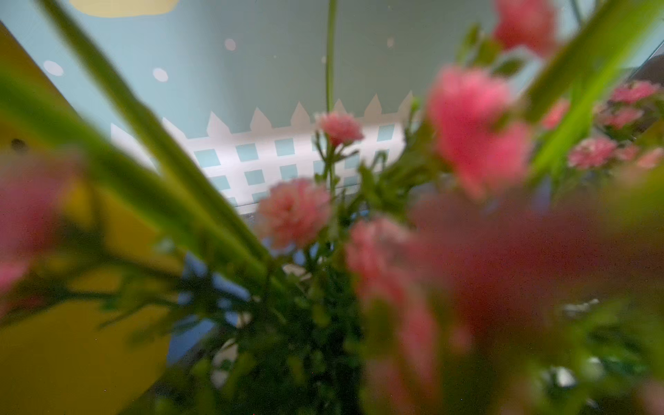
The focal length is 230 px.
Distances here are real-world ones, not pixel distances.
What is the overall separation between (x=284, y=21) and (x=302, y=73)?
0.061 meters

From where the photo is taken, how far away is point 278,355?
0.078m

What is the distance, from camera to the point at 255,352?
0.255 feet

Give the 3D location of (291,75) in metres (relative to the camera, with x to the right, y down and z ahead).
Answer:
(-0.061, -0.164, 0.323)

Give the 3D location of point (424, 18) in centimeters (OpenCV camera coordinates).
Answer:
(12.3, -23.4, 31.8)

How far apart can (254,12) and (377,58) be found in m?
0.172

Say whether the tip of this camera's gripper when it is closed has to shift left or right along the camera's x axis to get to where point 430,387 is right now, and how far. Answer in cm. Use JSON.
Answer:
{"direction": "right", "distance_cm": 1.8}

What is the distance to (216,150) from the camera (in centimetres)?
37.4

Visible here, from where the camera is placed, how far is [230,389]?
6.9 centimetres

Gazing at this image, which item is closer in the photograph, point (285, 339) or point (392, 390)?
point (392, 390)

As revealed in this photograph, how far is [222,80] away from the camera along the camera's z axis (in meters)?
0.303

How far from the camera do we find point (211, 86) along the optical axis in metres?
0.305

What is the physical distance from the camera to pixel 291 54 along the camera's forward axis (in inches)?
11.97

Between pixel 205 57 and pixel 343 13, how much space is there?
177 millimetres

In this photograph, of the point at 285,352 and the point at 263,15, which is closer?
the point at 285,352

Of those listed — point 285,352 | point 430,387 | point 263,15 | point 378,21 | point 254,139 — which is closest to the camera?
point 430,387

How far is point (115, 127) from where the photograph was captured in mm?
310

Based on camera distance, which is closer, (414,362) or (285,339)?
(414,362)

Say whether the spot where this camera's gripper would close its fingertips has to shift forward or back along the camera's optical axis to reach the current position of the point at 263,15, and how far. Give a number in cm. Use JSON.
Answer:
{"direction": "forward", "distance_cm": 17.1}

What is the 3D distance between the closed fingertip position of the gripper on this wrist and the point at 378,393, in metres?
0.048

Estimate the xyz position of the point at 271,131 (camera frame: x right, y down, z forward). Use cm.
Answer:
(-10.3, -10.6, 37.8)

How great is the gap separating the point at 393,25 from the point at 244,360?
0.376 metres

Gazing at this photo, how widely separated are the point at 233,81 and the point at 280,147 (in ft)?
0.393

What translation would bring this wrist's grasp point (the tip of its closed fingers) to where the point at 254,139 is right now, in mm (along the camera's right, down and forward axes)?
(-132, -145, 283)

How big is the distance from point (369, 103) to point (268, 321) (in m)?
0.373

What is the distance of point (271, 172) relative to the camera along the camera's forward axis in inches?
17.18

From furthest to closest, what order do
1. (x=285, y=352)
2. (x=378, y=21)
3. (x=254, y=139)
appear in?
(x=254, y=139) > (x=378, y=21) > (x=285, y=352)
